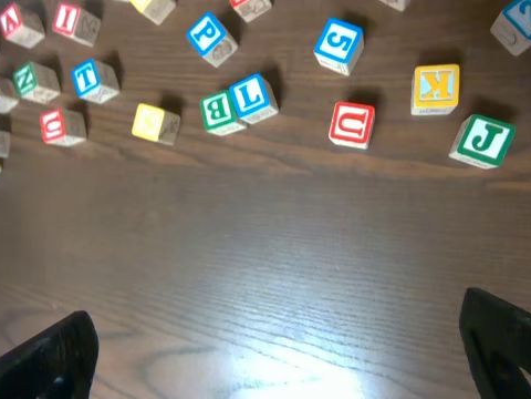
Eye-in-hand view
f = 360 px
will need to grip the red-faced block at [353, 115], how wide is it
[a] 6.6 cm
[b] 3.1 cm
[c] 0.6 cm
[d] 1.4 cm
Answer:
b
